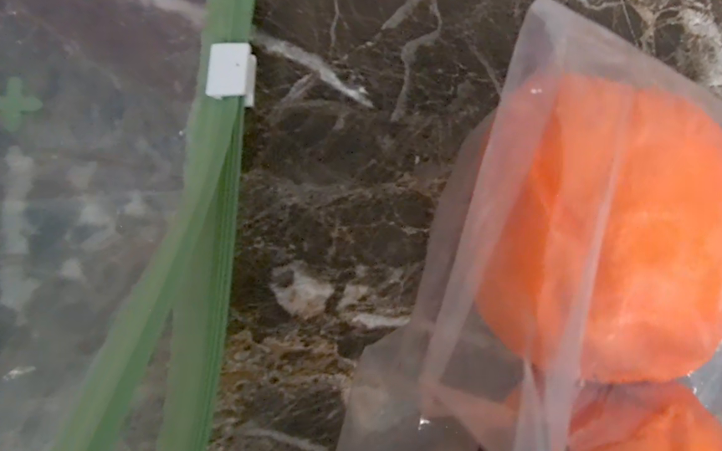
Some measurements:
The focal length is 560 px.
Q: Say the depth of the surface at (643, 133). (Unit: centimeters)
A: 11.4 cm.
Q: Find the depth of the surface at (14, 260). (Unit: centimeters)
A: 17.5 cm.
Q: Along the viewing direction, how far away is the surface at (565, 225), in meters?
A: 0.112 m.
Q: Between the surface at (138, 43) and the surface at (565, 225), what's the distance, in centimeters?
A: 13.1 cm.
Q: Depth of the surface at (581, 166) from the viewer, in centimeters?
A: 11.3 cm.
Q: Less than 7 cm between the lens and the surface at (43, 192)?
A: No.
